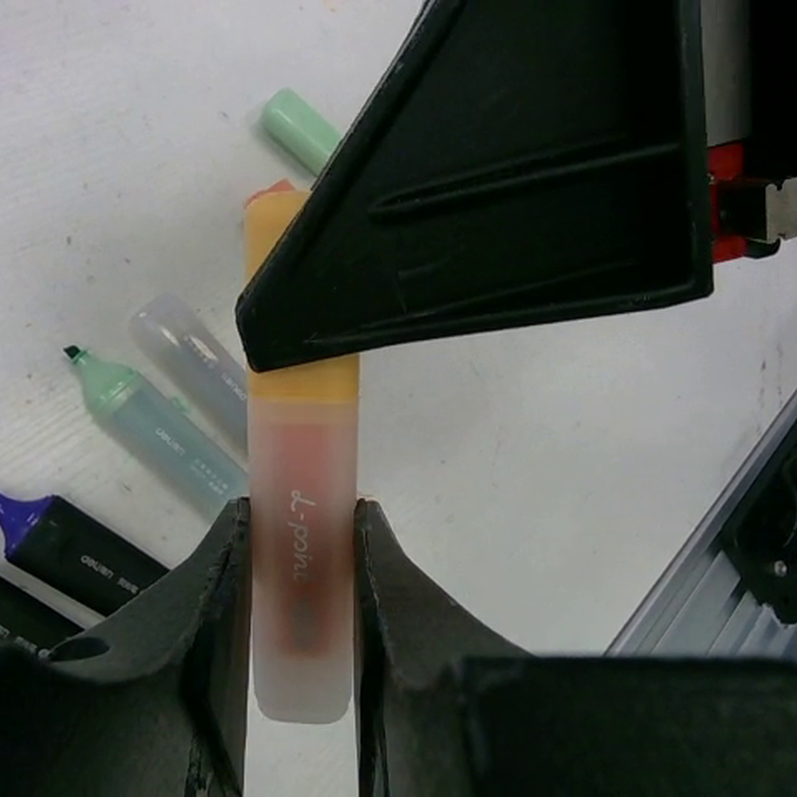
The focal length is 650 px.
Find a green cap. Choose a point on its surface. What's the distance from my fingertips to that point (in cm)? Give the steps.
Where the fingertips would meet: at (318, 510), depth ~ 14.8 cm
Green cap: at (289, 120), depth ~ 30.9 cm
Forward = object depth - fingertip depth = 30.9 - 14.8 = 16.1 cm
Right of the fingertips ~ -2.3 cm
Down from the fingertips ~ -16.0 cm
Distance = sqrt(forward**2 + right**2 + down**2) = sqrt(16.1**2 + (-2.3)**2 + (-16.0)**2) = 22.8 cm
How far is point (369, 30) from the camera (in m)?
0.365
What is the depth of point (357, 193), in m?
0.111
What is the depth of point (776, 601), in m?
0.387
